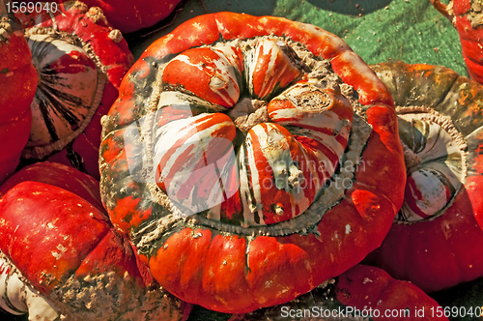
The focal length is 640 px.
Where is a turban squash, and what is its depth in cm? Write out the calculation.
Position in the image: (250, 160)
Edge pixels: (102, 175), (401, 146)
Size in pixels = √((401 - 102)² + (175 - 146)²) = 300 px
Physical size ≈ 24.0 cm
Depth = focal length × physical size / size in pixels = 640 × 24.0 / 300 = 51.2 cm
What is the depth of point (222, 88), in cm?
50.5
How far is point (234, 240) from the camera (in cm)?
49.9
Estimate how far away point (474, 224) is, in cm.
56.7
